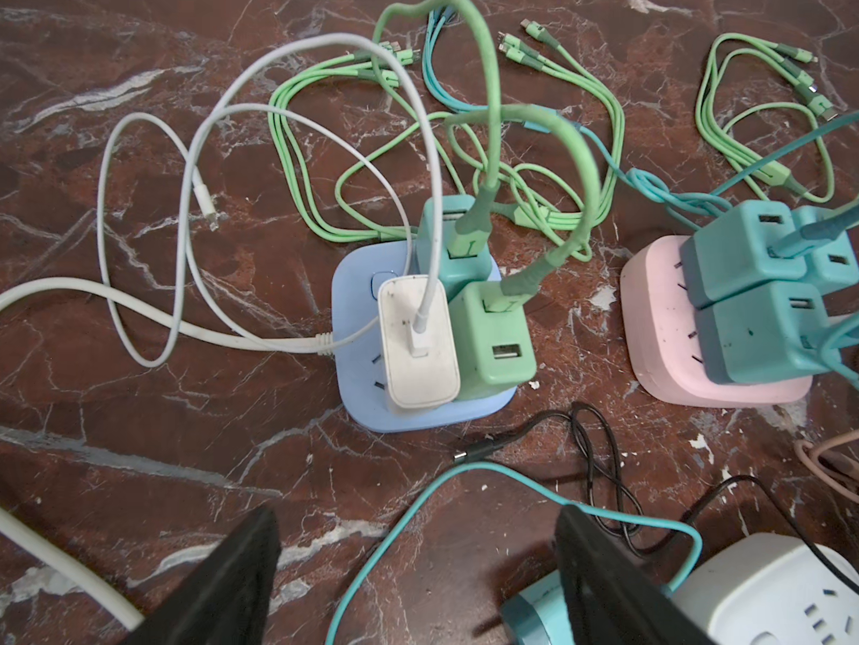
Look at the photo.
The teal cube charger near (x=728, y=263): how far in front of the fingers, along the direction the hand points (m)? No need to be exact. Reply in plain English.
To be level with the teal cube charger near (x=728, y=263), the gripper must still advance 0.12 m.

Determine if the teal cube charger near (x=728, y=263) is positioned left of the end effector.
No.

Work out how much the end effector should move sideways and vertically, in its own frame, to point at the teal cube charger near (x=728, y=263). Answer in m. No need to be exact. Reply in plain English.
The sideways and vertical offset from the gripper's axis to the teal cube charger near (x=728, y=263) is 0.17 m to the right and 0.03 m up.

